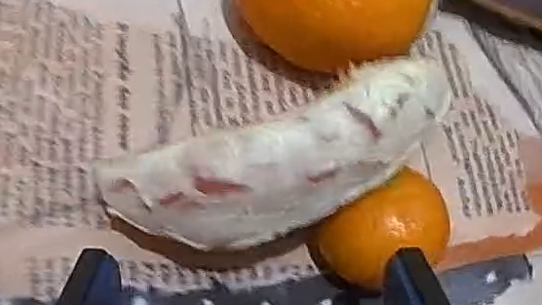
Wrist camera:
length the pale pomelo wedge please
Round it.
8 cm
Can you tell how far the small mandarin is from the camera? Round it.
14 cm
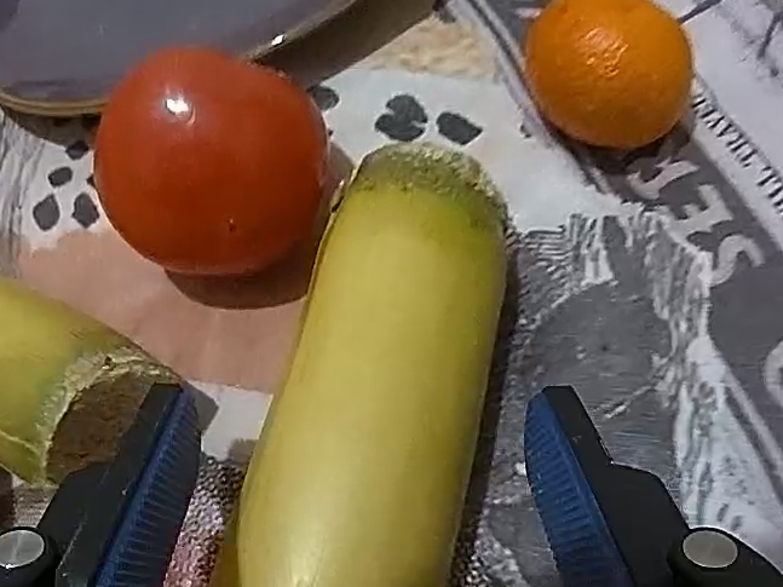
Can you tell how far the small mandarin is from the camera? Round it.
14 cm
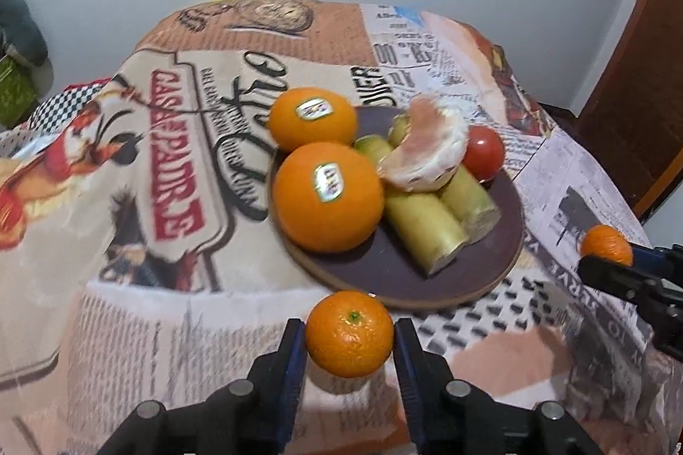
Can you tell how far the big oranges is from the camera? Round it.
16 cm
